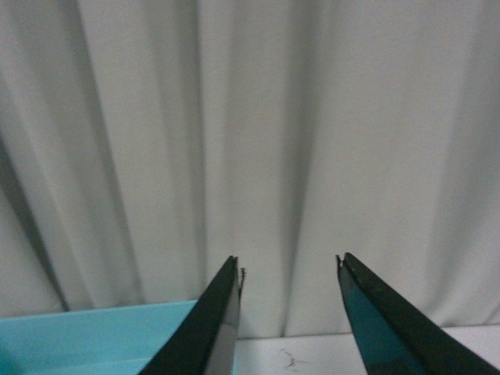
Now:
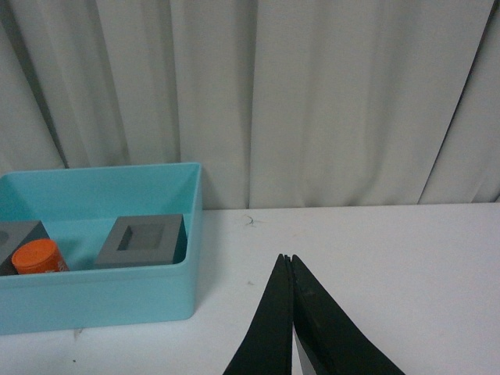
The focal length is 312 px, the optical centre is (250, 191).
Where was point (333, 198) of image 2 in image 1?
hidden
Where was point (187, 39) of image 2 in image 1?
[222, 176]
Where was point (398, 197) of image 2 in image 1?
[461, 318]
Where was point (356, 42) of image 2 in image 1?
[428, 169]
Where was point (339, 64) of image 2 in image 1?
[406, 192]
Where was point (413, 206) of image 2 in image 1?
[478, 328]
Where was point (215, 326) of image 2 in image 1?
out of view
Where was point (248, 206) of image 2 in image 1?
[283, 334]
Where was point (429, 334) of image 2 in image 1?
out of view
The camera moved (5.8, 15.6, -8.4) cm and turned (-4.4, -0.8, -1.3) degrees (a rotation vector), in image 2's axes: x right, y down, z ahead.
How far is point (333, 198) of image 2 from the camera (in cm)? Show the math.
In image 1: hidden, so can't triangulate
Depth ≈ 57.1 cm
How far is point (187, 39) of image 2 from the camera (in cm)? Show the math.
In image 1: (222, 176)
Lens distortion: small
Without the rotation = (222, 176) rotated by (4.4, 0.8, 1.3) degrees = (227, 151)
Parallax in y = 151 - 39 = 112 px
Pixels from centre = 151 - 191 = -40 px
Depth = (focal length × move down - pixels from centre × move ahead) / parallax = (312 × 15.6 - (-40) × (-8.4)) / 112 = (4867.2 - 336) / 112 = 4531.2 / 112 = 40.5 cm
